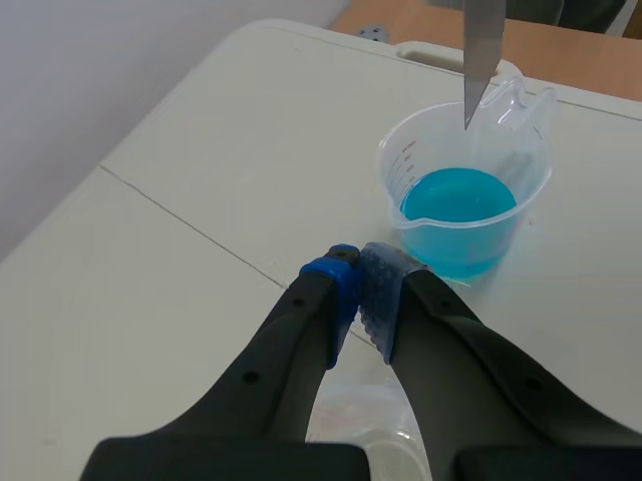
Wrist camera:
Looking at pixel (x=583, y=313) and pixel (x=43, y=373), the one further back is pixel (x=43, y=373).
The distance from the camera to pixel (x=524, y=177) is 24.3 centimeters.
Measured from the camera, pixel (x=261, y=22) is 49.7 centimeters away.
